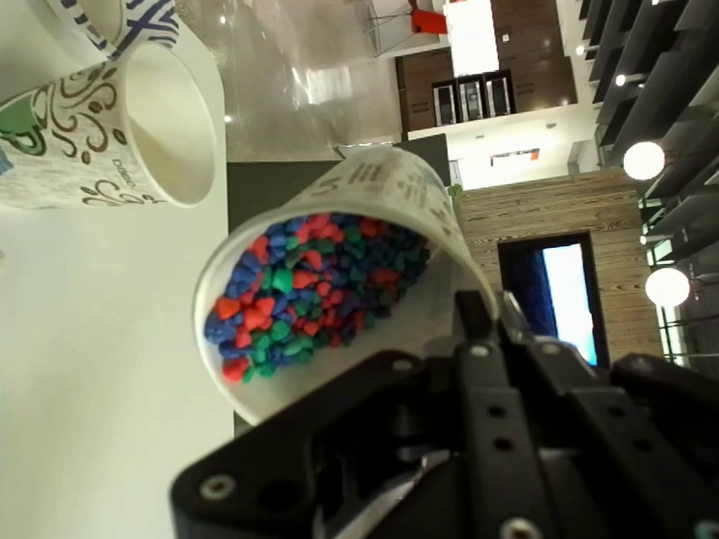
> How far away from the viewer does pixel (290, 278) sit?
Roughly 186 mm from the viewpoint.
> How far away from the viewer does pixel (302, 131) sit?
Roughly 3483 mm from the viewpoint.
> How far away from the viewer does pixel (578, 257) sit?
Roughly 5175 mm from the viewpoint.
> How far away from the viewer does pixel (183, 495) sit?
Roughly 83 mm from the viewpoint.
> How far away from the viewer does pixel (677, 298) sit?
Roughly 3785 mm from the viewpoint.
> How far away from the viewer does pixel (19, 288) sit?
Roughly 332 mm from the viewpoint.
